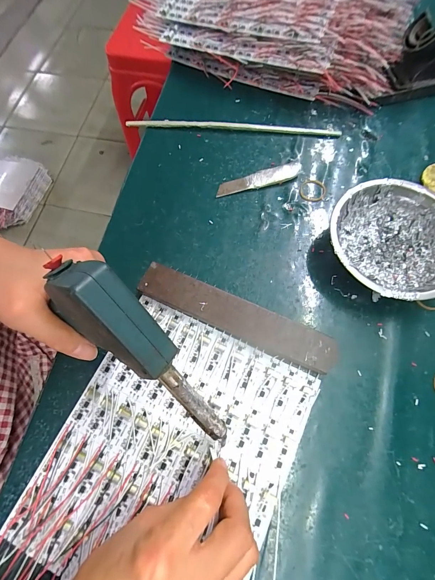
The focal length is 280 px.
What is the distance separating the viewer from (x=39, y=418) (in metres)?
0.26

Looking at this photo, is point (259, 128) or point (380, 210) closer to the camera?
point (380, 210)

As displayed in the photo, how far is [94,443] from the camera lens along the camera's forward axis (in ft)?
0.81

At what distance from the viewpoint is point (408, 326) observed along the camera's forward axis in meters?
0.27

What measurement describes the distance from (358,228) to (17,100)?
2555 mm

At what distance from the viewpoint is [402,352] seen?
0.866 ft

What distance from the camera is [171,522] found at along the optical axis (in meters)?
0.17

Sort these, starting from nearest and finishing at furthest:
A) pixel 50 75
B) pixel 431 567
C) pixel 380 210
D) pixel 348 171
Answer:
pixel 431 567, pixel 380 210, pixel 348 171, pixel 50 75

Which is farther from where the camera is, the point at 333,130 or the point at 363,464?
the point at 333,130

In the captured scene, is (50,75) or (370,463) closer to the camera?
(370,463)

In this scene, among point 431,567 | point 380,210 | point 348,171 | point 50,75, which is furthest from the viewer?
point 50,75

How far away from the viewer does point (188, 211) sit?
0.32 m

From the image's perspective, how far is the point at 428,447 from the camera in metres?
0.24

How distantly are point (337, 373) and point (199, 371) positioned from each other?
13.1cm

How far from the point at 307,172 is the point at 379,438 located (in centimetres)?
28.8

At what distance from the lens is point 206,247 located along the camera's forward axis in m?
0.31

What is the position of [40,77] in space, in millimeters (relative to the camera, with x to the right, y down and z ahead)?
(-1115, -1341, 1732)

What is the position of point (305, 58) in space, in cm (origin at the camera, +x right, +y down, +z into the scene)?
(10.5, -27.7, 32.9)

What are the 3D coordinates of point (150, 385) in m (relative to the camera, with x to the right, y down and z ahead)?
(-0.064, 0.091, 0.263)

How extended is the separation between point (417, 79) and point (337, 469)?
45.6 cm

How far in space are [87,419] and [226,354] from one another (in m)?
0.14

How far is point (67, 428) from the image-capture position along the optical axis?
0.25m

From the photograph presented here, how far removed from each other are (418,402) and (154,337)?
24.5cm
